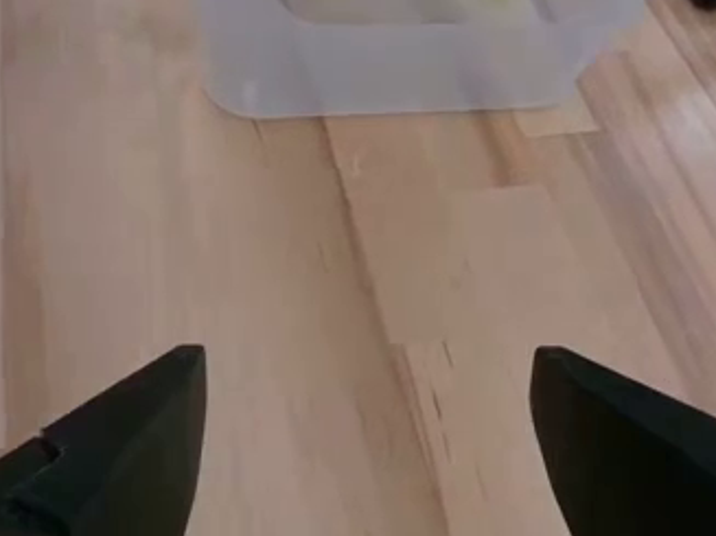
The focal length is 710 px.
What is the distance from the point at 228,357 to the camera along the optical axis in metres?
0.257

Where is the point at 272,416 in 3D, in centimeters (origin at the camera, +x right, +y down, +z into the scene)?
(-3.0, 5.2, 25.0)

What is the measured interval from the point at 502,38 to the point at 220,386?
18.2 cm

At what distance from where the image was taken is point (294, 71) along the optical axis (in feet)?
0.952

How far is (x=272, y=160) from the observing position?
0.306 m

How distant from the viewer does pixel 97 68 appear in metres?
0.314

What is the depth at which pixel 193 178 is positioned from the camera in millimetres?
294

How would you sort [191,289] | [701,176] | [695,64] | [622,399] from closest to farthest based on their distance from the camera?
[622,399] → [191,289] → [701,176] → [695,64]

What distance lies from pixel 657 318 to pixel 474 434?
0.099 meters

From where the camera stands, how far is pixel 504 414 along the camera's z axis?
0.874 ft

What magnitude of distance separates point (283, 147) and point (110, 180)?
0.075 m

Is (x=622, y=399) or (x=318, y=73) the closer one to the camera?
(x=622, y=399)

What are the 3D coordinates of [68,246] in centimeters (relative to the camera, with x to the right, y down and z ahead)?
(-11.2, -0.8, 26.7)

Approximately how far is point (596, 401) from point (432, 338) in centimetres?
18.8

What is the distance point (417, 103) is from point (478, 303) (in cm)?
9.9

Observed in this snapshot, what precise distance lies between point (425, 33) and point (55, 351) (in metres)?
0.186

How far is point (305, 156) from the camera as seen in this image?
310 millimetres

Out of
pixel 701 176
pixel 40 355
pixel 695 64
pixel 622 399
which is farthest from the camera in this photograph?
pixel 695 64

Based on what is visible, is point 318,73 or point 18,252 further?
point 318,73

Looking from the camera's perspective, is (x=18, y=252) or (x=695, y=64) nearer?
(x=18, y=252)

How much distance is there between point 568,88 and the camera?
342 mm

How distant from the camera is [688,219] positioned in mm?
332

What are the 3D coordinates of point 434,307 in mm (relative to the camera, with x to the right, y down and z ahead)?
(30, 15, 284)
